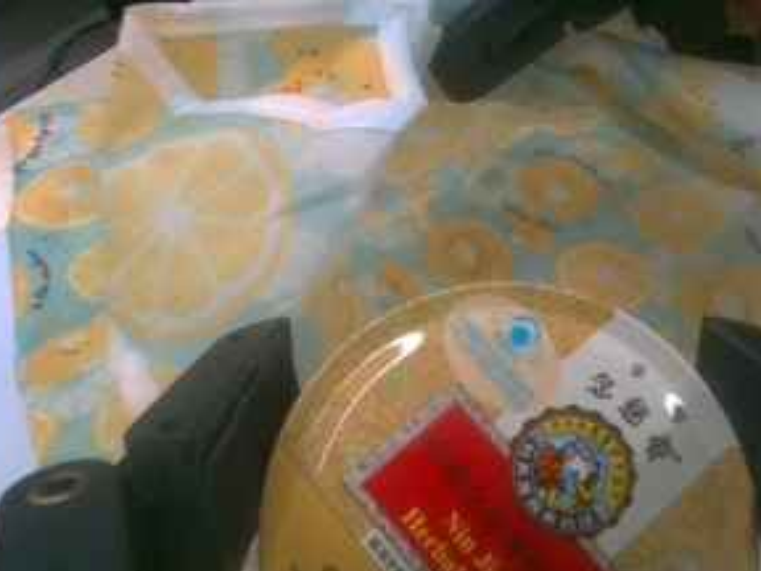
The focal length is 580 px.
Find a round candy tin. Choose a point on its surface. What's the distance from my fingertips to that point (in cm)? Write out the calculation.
Where the fingertips would meet: at (487, 355), depth ~ 11.4 cm
Round candy tin: at (506, 495), depth ~ 6.9 cm
Forward = object depth - fingertip depth = 6.9 - 11.4 = -4.5 cm
Right of the fingertips ~ -0.1 cm
Down from the fingertips ~ 1.4 cm
Straight-line distance = sqrt(forward**2 + right**2 + down**2) = sqrt((-4.5)**2 + (-0.1)**2 + 1.4**2) = 4.7 cm
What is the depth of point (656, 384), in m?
0.073
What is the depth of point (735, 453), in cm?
7.2
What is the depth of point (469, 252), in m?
0.284
